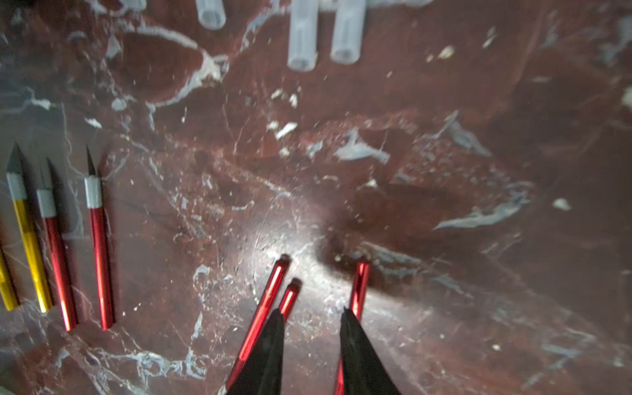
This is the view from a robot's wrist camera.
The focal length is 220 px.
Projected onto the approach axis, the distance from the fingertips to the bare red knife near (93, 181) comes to 8.3 cm.
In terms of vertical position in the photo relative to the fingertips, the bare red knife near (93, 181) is further up.
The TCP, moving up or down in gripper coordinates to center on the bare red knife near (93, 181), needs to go 2.4 cm up.
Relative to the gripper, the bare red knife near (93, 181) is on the left.
